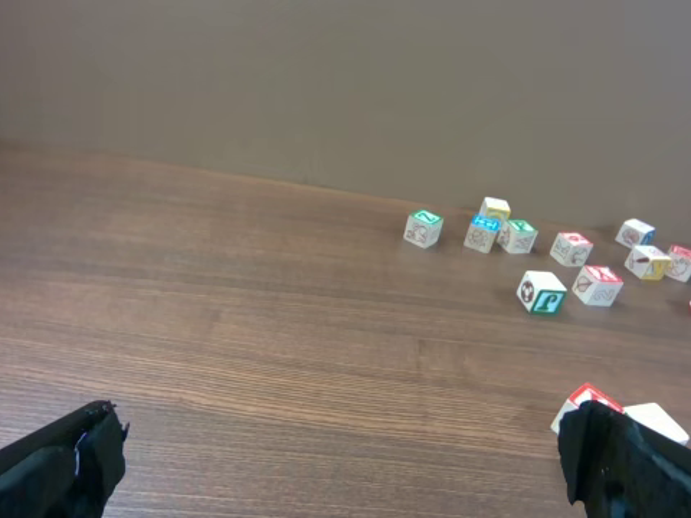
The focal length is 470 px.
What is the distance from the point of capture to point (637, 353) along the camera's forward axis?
0.417 meters

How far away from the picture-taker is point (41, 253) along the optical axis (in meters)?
0.409

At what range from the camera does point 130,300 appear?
0.376m

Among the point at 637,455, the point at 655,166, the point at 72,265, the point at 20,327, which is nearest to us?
the point at 637,455

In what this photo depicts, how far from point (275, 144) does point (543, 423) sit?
1.461ft

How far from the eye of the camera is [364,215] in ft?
1.883

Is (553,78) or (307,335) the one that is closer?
(307,335)

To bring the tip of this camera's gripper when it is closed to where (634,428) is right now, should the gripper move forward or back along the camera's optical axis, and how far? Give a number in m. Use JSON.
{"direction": "back", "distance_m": 0.018}

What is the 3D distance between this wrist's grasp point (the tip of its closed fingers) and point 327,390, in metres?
0.238

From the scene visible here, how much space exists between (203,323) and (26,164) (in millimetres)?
359

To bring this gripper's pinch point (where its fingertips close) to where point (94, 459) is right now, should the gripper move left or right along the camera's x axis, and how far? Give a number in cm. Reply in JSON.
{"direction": "left", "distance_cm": 4.6}

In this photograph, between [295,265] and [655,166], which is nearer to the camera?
[295,265]

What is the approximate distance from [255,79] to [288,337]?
345mm

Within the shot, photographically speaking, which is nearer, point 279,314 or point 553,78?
point 279,314

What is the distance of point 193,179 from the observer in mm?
584

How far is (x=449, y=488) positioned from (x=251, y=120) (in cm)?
47.6

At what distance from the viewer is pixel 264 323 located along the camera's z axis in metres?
0.377

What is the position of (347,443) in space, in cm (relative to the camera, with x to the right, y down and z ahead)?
(0.1, 11.6, 29.2)

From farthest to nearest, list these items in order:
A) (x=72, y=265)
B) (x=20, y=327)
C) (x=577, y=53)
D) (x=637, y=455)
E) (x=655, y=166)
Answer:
(x=655, y=166) > (x=577, y=53) > (x=72, y=265) > (x=20, y=327) > (x=637, y=455)

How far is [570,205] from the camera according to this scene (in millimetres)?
627

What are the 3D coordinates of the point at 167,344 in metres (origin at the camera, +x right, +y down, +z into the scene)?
(-0.129, 0.062, 0.341)

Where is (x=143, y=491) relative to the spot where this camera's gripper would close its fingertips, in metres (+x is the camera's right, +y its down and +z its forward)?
(-0.108, 0.090, 0.153)

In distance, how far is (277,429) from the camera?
0.294m

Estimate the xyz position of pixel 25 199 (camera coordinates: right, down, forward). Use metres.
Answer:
(-0.332, -0.062, 0.485)

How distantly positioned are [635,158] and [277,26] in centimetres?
47.2

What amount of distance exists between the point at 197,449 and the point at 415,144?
1.468ft

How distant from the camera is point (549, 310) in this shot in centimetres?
44.5
